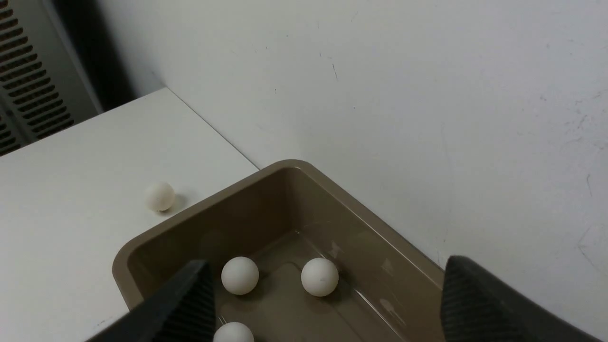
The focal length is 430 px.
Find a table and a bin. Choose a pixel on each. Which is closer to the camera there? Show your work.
Table: at (82, 209), depth ≈ 59.6 cm
Bin: at (279, 256), depth ≈ 51.9 cm
Compare the depths: 51.9 < 59.6
Closer: bin
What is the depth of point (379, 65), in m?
0.346
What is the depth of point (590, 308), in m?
0.280
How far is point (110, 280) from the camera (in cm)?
50.9
